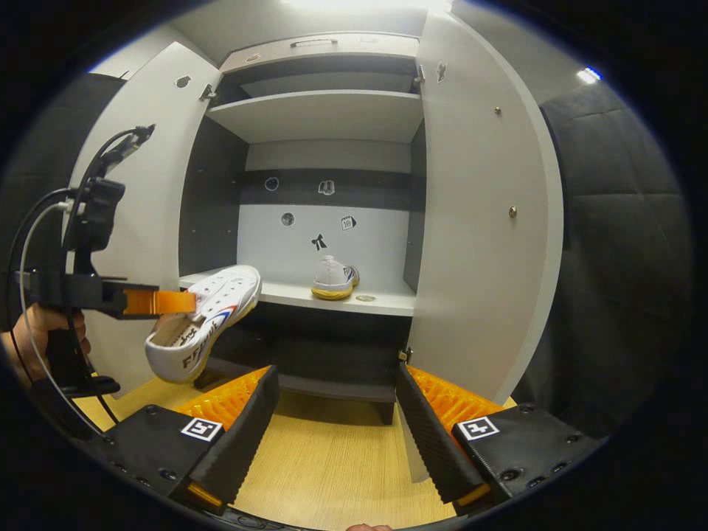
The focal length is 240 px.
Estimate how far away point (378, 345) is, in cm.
56.1
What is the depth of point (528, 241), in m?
0.104
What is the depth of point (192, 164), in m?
0.372
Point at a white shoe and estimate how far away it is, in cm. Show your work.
Position in the image: (335, 277)
Edge pixels: (315, 271), (352, 290)
Size in the image = sqrt((352 - 315)**2 + (290 - 271)**2) = 42 px
True size ~ 6.9 cm
Distance = focal length * true size / size in the image = 240 * 6.9 / 42 = 39.4 cm
